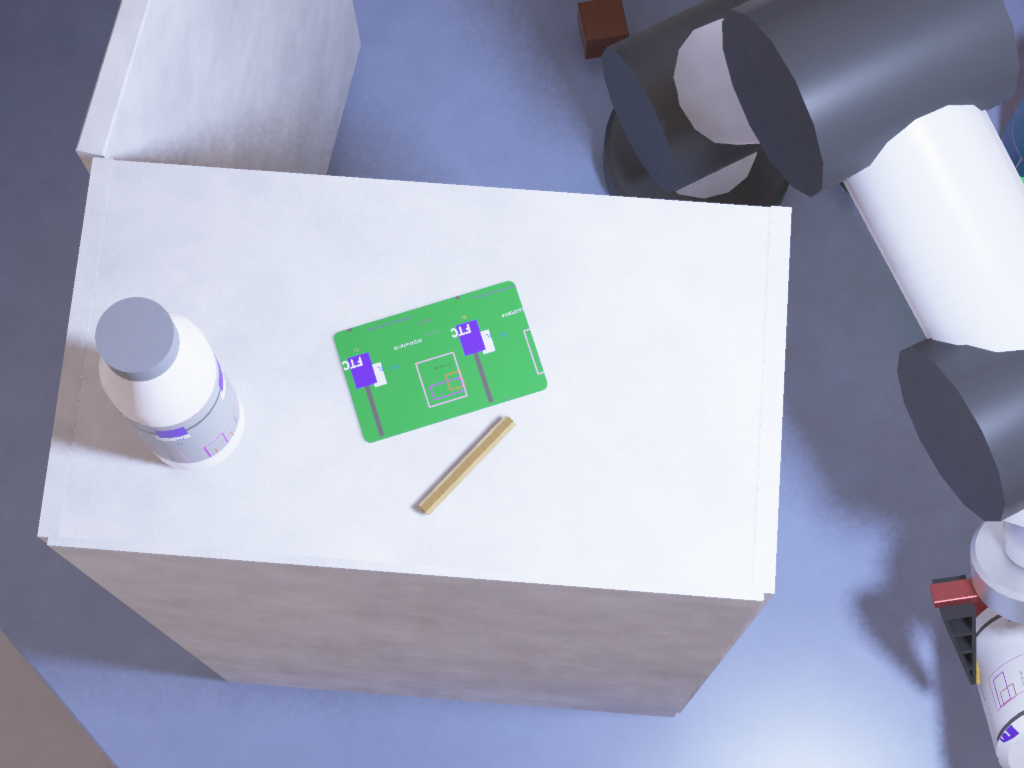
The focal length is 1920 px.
Query: What distance separates the bottle at (x=168, y=384) from the camera? No need to be exact.
Result: about 747 mm
Query: Is it more than 1700 mm from the camera to the card at (x=440, y=361)? (yes/no)
Result: no
Query: Which has the lower depth value, point (x=671, y=53) or point (x=565, y=407)?
Result: point (x=565, y=407)
